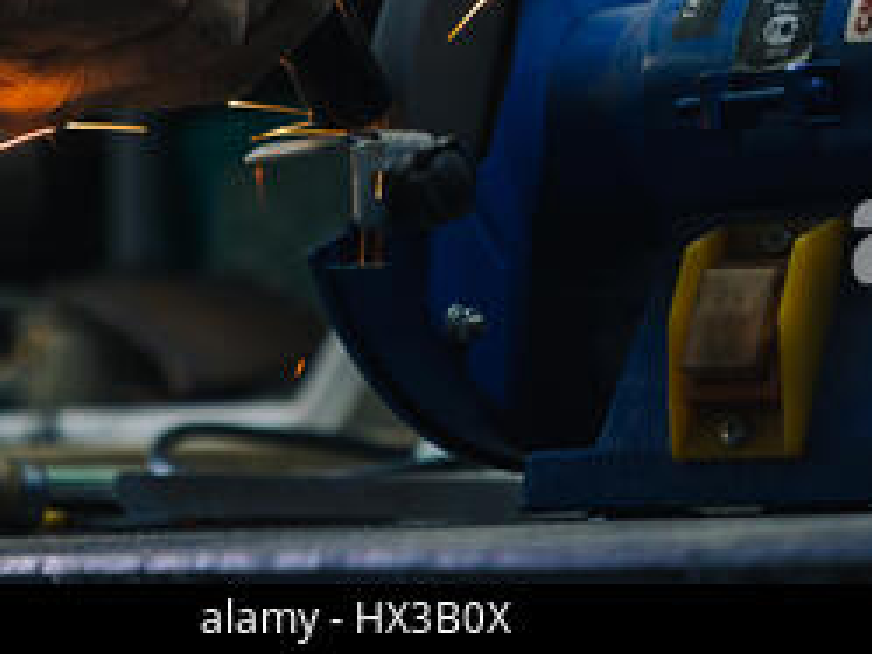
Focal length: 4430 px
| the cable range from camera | 156 cm |
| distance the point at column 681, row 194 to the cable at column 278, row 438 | 35 cm |
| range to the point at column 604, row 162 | 128 cm |
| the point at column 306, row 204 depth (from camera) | 242 cm |
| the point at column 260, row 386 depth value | 204 cm |
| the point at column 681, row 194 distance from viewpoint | 125 cm |
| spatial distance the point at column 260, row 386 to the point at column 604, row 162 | 79 cm |
